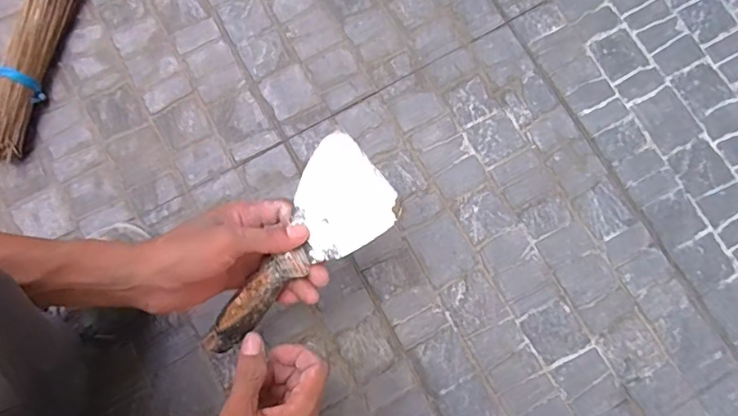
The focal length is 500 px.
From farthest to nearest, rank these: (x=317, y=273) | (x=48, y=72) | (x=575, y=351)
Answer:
(x=48, y=72) > (x=575, y=351) > (x=317, y=273)

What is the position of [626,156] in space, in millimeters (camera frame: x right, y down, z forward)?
(289, -57, 559)

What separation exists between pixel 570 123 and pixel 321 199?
0.334m

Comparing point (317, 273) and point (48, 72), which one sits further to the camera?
point (48, 72)

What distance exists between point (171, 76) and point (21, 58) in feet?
0.501

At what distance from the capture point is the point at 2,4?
59.4 centimetres

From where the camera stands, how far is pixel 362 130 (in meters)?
0.567

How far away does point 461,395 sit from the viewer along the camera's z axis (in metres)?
0.513

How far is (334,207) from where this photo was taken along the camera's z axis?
384mm

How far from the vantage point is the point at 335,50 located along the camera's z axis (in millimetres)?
587

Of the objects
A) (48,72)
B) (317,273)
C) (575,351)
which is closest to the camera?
(317,273)

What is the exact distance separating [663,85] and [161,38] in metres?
0.589

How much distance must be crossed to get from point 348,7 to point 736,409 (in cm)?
60.4

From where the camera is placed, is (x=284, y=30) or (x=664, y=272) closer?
(x=664, y=272)

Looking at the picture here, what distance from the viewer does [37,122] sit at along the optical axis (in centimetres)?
56.9

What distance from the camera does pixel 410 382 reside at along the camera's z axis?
516 millimetres

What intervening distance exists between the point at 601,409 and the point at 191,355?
428mm

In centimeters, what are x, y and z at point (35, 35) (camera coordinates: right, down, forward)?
(-36.7, -19.0, 54.8)

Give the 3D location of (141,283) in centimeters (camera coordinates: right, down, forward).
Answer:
(-16.1, 5.4, 35.2)

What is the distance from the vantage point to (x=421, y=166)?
1.839ft

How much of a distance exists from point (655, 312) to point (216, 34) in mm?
583

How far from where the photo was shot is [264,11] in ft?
1.958

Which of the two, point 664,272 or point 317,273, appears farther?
point 664,272
